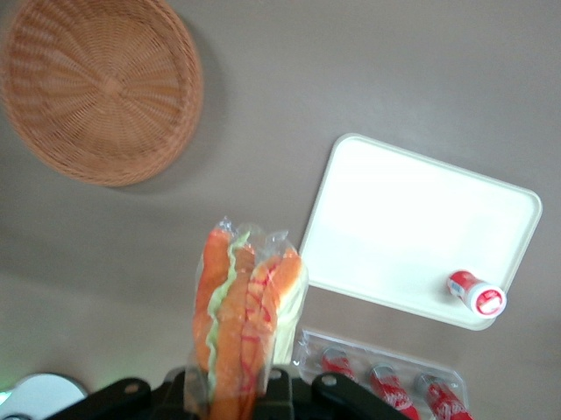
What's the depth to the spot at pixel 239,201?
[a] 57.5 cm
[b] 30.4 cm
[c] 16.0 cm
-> [a]
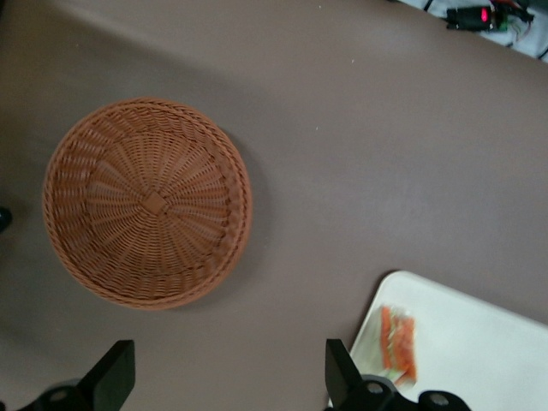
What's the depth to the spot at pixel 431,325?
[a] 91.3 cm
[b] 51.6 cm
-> [b]
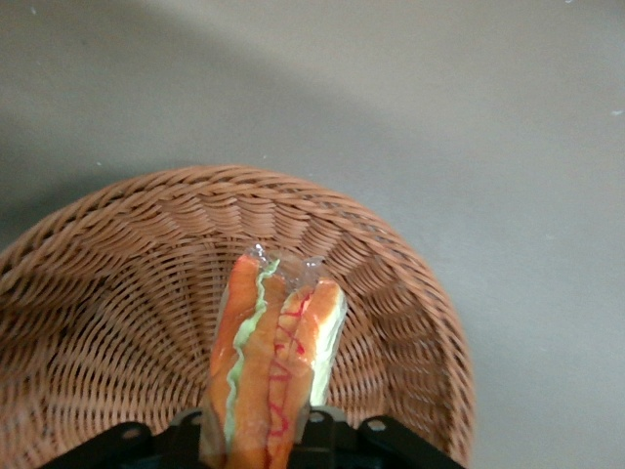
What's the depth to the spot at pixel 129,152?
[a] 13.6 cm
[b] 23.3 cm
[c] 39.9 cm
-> [b]
